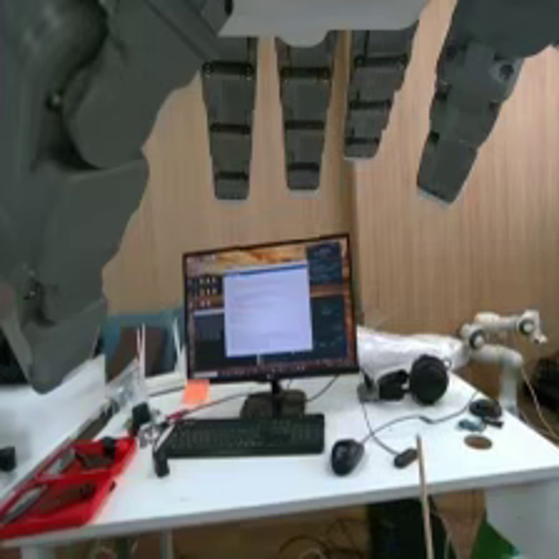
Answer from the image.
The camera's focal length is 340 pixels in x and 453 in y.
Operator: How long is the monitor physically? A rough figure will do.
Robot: approx. 53 cm
